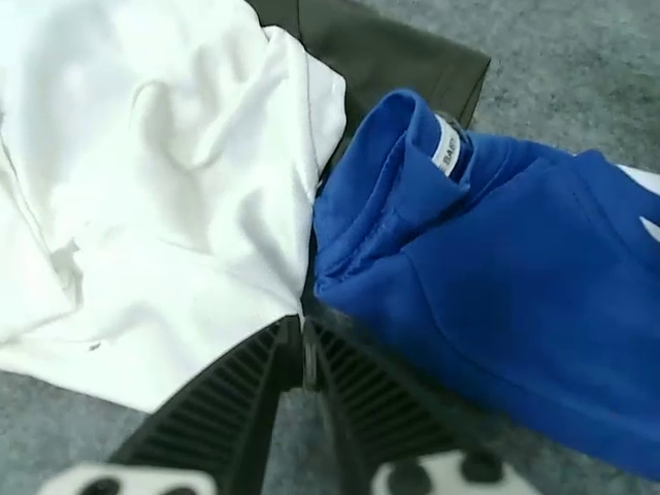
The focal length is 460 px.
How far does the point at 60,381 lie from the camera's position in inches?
5.92

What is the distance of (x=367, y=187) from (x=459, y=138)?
0.041m

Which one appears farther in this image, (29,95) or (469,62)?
(469,62)

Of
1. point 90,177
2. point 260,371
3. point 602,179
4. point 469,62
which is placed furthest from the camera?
point 469,62

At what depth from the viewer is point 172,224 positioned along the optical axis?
0.481ft

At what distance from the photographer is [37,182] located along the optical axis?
0.160 metres

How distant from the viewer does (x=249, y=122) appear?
17.3cm

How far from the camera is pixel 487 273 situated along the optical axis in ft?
0.538

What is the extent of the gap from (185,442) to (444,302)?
0.328 ft

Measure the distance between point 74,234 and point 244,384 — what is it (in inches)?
3.72

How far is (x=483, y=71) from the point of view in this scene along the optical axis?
0.778 ft

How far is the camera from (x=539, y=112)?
23.0 cm

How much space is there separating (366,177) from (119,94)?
98mm

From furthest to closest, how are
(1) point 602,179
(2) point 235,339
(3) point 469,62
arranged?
(3) point 469,62, (1) point 602,179, (2) point 235,339

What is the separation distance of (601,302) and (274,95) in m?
0.143

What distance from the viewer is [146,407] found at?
0.487ft

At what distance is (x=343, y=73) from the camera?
0.219m

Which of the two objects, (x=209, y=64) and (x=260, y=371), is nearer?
(x=260, y=371)

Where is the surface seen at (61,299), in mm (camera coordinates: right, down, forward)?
(-86, 16, 150)

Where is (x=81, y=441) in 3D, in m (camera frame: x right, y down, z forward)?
(-0.080, 0.063, 0.152)

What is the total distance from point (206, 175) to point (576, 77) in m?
0.199

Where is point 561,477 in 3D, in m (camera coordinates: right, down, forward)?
(0.080, 0.079, 0.161)

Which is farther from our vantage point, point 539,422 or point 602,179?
point 602,179
